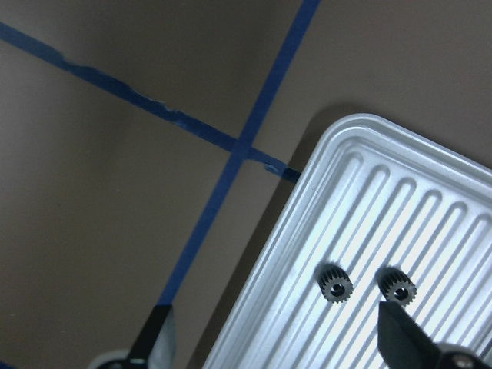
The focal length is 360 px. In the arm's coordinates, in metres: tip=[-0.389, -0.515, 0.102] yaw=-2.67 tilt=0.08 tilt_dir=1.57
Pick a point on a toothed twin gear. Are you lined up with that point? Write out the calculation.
Toothed twin gear: pixel (335, 284)
Going straight down, the gripper lands at: (269, 247)
Gap right in the image ≈ 0.045 m
Gap up in the image ≈ -0.026 m
Image right, in the arm's axes = (cos(yaw), sin(yaw)) = (cos(-2.67), sin(-2.67)) = (-0.891, -0.454)
Image up, in the arm's axes = (-sin(yaw), cos(yaw)) = (0.454, -0.891)
Move = gap right × image right + gap up × image up = 0.045 × (-0.891, -0.454) + (-0.026) × (0.454, -0.891) = (-0.052, 0.003) m
Goal = tip + move = (-0.389, -0.515) + (-0.052, 0.003) = (-0.441, -0.512) m
Distance to move = √((-0.052)² + 0.003²) = 0.052 m
Lined up (within 0.02 m)? 0.052 ≥ 0.02, so no
